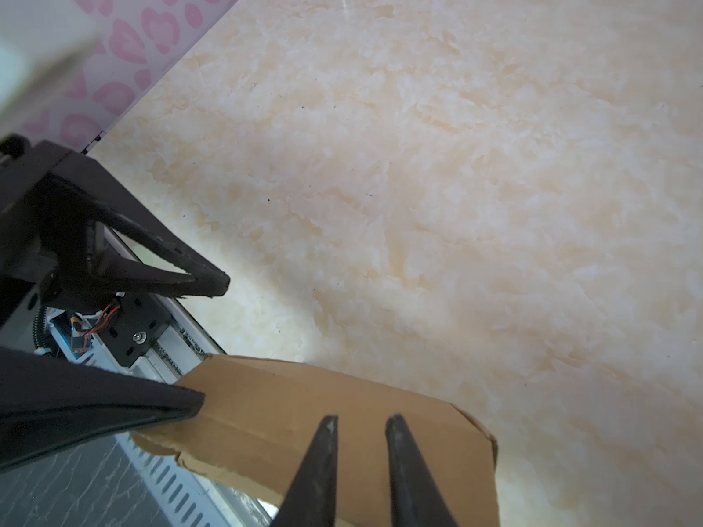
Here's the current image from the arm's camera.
> Say whether pixel column 516, row 244 is located less than 70 cm from the camera that shot this. Reply YES or NO.
YES
> Pixel column 106, row 495 and pixel column 622, row 403: which of them is farther from the lens? Use a full sentence.
Of pixel column 106, row 495 and pixel column 622, row 403, the one farther from the camera is pixel column 106, row 495.
> What's the camera depth reading for pixel column 215, row 386? Round it. Use a full sentence.
Looking through the camera, pixel column 215, row 386 is about 14 cm away.
> Which object, pixel column 474, row 115 or pixel column 580, row 201, has more distance to the camera? Use a full sentence.
Between pixel column 474, row 115 and pixel column 580, row 201, the greater distance from the camera belongs to pixel column 474, row 115.
> what is distance of pixel column 529, row 218 to the camera
Round it. Use a full sentence.
Along the camera's viewing axis, pixel column 529, row 218 is 31 cm out.
